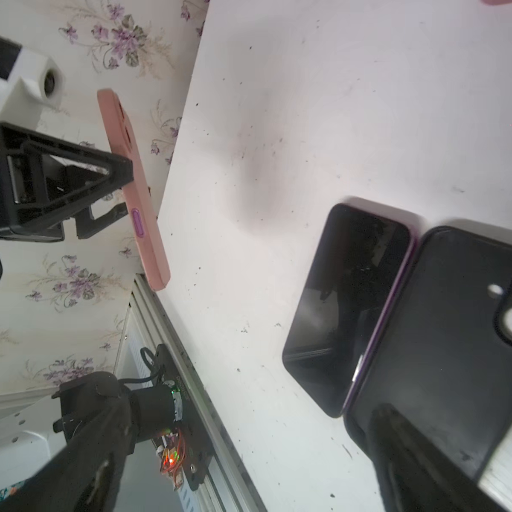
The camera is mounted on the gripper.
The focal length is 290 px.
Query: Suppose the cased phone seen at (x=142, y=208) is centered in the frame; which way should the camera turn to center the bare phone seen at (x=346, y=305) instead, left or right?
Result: Right.
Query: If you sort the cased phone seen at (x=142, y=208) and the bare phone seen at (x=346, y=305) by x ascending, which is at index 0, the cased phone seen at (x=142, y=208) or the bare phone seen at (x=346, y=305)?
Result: The cased phone.
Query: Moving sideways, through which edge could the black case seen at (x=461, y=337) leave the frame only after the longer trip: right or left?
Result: Left.
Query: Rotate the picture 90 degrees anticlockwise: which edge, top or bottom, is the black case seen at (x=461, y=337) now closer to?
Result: Top.
